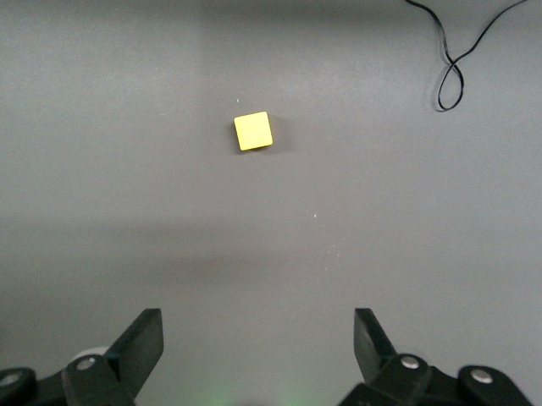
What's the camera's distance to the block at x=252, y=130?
50.4cm

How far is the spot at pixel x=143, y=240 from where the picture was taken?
59.1cm

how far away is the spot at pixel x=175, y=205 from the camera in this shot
57.7cm

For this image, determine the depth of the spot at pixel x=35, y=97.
53.6cm

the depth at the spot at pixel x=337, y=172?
56.6cm

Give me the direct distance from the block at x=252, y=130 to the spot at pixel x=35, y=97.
36.8cm

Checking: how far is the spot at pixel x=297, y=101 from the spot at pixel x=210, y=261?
32.2cm

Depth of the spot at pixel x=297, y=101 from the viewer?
54.0cm

